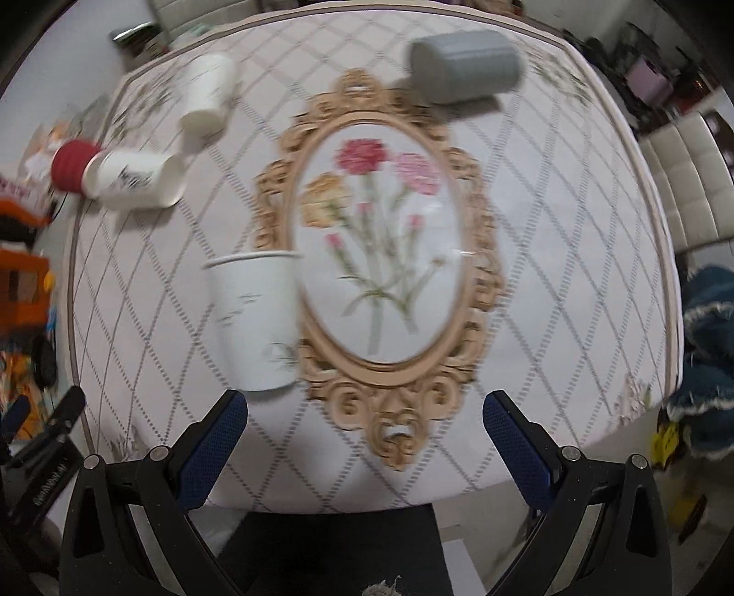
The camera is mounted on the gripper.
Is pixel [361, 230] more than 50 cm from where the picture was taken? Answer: no
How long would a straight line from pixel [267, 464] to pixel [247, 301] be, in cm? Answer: about 15.7 cm
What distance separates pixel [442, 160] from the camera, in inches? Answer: about 9.2 in
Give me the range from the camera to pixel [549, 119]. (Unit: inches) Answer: about 9.4 in
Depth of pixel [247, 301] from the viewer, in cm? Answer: about 16.5 cm
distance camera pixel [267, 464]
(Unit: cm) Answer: about 22.0 cm
